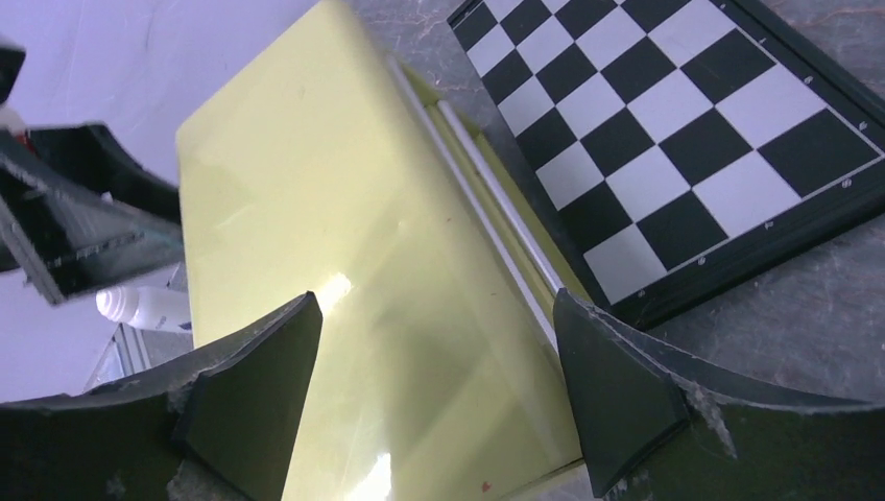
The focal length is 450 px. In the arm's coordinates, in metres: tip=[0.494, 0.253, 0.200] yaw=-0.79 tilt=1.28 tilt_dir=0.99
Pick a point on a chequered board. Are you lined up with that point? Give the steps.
Chequered board: at (687, 133)
Where the gripper would land if lowered straight down: (458, 310)
Offset right in the picture ~ 0.076 m
Offset up in the picture ~ 0.118 m
Picture right, in the arm's axes = (cos(yaw), sin(yaw)) = (cos(-0.79), sin(-0.79)) = (0.704, -0.710)
Picture up, in the arm's axes = (-sin(yaw), cos(yaw)) = (0.710, 0.704)
Move = offset right * picture right + offset up * picture up = 0.076 * (0.704, -0.710) + 0.118 * (0.710, 0.704) = (0.137, 0.029) m
Goal = tip + move = (0.494, 0.253) + (0.137, 0.029) = (0.631, 0.282) m
Distance to move = sqrt(0.137**2 + 0.029**2) = 0.140 m
Lined up (within 0.02 m)? 0.140 >= 0.02, so no
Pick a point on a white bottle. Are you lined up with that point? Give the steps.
White bottle: at (151, 308)
Where the gripper would land if lowered straight down: (458, 310)
Offset right in the picture ~ -0.404 m
Offset up in the picture ~ 0.058 m
Picture right, in the arm's axes = (cos(yaw), sin(yaw)) = (cos(-0.79), sin(-0.79)) = (0.704, -0.710)
Picture up, in the arm's axes = (-sin(yaw), cos(yaw)) = (0.710, 0.704)
Move = offset right * picture right + offset up * picture up = -0.404 * (0.704, -0.710) + 0.058 * (0.710, 0.704) = (-0.243, 0.328) m
Goal = tip + move = (0.494, 0.253) + (-0.243, 0.328) = (0.251, 0.581) m
Distance to move = sqrt((-0.243)**2 + 0.328**2) = 0.408 m
Lined up (within 0.02 m)? 0.408 >= 0.02, so no
